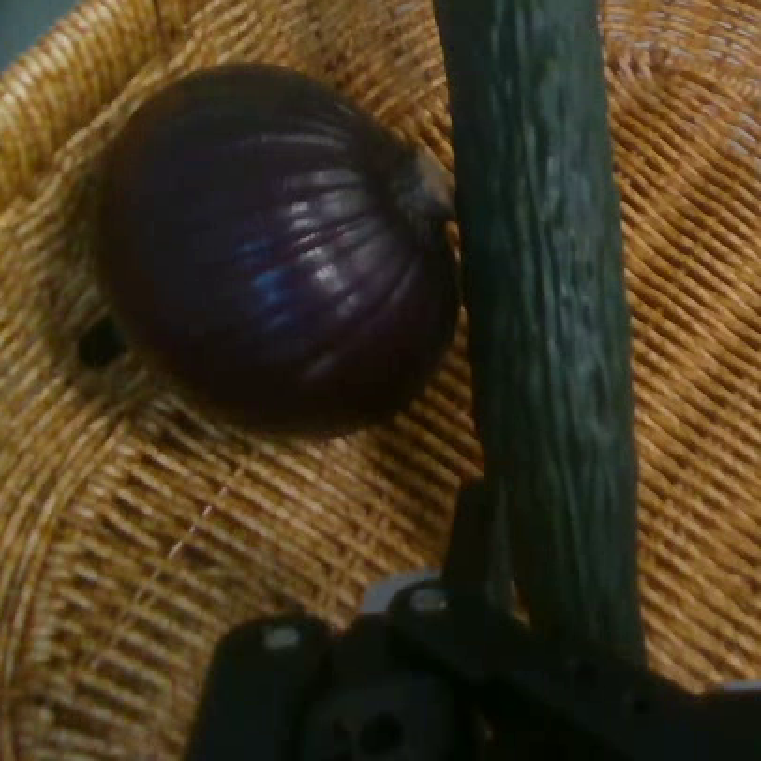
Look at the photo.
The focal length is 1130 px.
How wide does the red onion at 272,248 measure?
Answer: ~3.1 inches.
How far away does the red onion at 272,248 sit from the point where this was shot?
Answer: ~8.6 inches.
